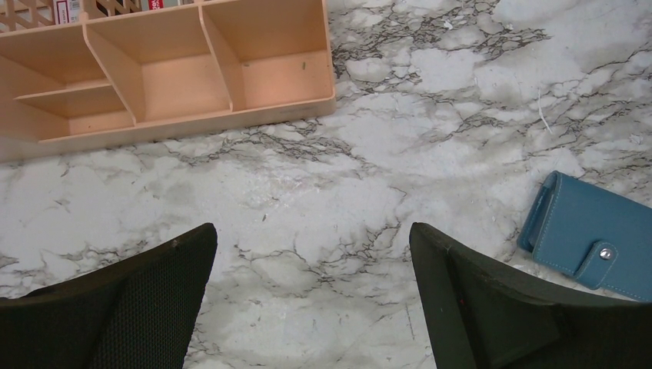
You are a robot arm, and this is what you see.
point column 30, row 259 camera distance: 30.6 centimeters
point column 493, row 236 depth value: 29.0 centimeters
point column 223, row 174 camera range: 30.3 centimeters
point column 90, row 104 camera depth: 27.8 centimeters
